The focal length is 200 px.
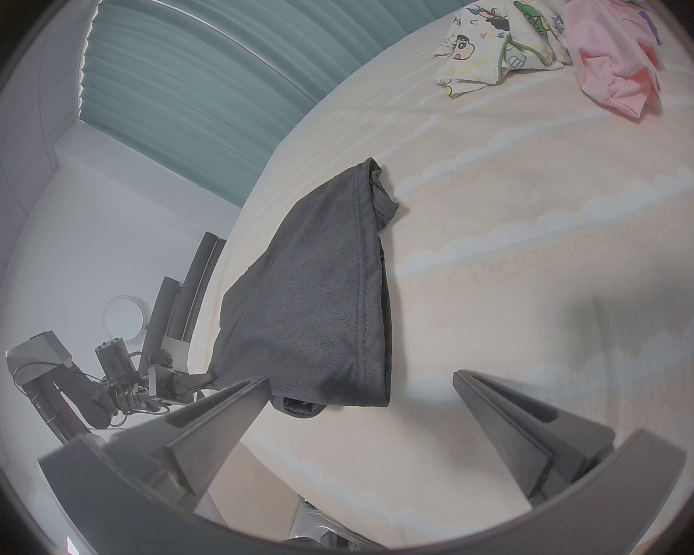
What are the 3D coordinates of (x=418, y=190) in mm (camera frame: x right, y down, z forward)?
(57, -70, 149)

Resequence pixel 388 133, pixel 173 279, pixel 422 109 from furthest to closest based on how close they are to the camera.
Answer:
pixel 173 279 → pixel 388 133 → pixel 422 109

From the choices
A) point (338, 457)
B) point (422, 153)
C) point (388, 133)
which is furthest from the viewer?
point (388, 133)

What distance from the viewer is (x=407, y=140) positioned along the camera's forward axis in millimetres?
187

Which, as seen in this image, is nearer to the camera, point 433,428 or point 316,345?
point 433,428

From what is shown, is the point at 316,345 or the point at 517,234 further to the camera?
the point at 316,345

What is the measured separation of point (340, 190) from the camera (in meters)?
0.17

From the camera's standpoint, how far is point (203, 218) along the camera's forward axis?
196.1 cm

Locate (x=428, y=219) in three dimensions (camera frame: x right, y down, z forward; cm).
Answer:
(5.7, -4.1, 13.3)

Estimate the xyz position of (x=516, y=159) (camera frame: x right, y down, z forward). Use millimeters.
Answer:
(112, -79, 96)

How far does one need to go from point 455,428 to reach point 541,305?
0.227 ft

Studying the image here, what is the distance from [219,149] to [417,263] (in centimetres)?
234.1

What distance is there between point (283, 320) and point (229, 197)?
270.6 cm

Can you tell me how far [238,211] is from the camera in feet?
7.60

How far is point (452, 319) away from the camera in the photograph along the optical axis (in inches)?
3.81

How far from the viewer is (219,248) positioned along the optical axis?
6.847 ft

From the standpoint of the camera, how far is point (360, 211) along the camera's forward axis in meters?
0.15

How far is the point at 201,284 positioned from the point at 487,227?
2415mm

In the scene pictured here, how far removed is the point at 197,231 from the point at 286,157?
6.391ft

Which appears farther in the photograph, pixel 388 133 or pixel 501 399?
pixel 388 133

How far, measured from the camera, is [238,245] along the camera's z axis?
1.945ft

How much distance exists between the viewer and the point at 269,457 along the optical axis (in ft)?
0.49

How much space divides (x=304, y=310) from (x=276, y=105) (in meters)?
1.84
